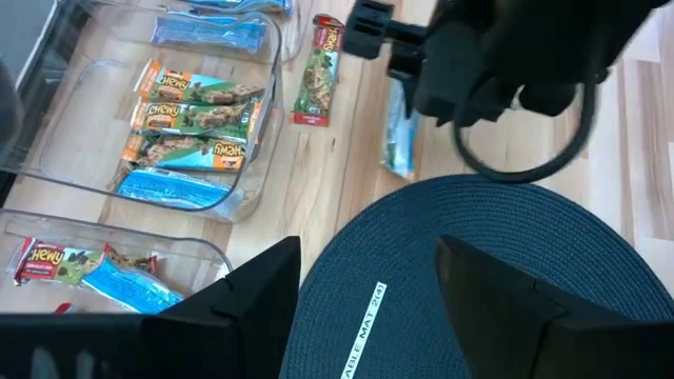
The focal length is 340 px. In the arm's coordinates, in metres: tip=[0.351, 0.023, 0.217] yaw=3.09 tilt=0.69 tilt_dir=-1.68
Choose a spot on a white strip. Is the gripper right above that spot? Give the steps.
White strip: pixel (380, 290)
Where the gripper would land: (341, 293)
Offset right in the picture ~ 0.037 m
Offset up in the picture ~ 0.003 m
Picture right, in the arm's axes = (cos(yaw), sin(yaw)) = (cos(3.09), sin(3.09)) = (-0.999, 0.052)
Picture up, in the arm's axes = (-sin(yaw), cos(yaw)) = (-0.052, -0.999)
Move = offset right * picture right + offset up * picture up = 0.037 * (-0.999, 0.052) + 0.003 * (-0.052, -0.999) = (-0.037, -0.001) m
Target = tip + move = (0.351, 0.023) + (-0.037, -0.001) = (0.314, 0.022) m
Distance to move = sqrt((-0.037)**2 + (-0.001)**2) = 0.037 m
Lined up (within 0.02 m)? 0.037 >= 0.02, so no
